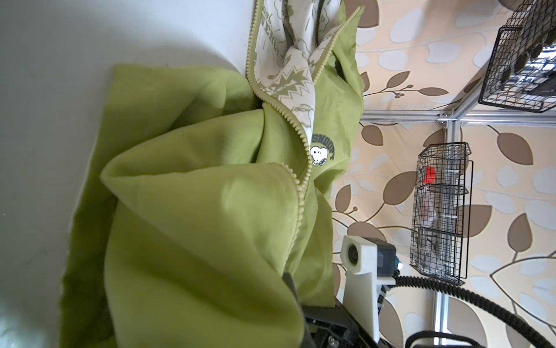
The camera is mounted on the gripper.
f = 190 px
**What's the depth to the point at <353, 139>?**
34.3 cm

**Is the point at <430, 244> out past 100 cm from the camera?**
no

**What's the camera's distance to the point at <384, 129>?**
78.8 cm

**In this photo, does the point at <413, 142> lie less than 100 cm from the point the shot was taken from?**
yes

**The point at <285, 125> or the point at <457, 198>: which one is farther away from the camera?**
the point at <457, 198>

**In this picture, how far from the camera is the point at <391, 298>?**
67.6 cm

